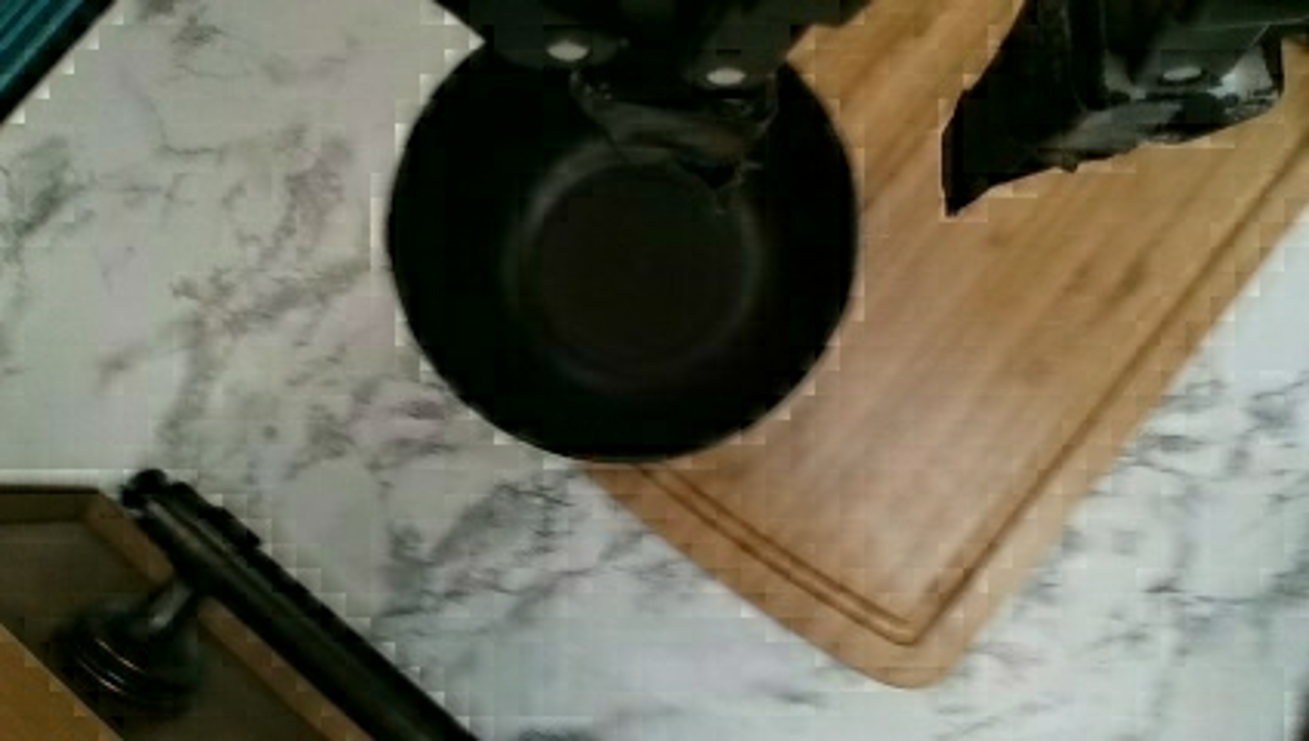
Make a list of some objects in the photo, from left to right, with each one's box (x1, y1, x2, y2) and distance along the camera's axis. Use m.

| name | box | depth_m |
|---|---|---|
| brown wooden box | [0, 488, 367, 741] | 0.373 |
| black knob | [52, 580, 204, 713] | 0.322 |
| black utensil | [389, 49, 858, 460] | 0.399 |
| wooden cutting board | [593, 0, 1309, 685] | 0.387 |

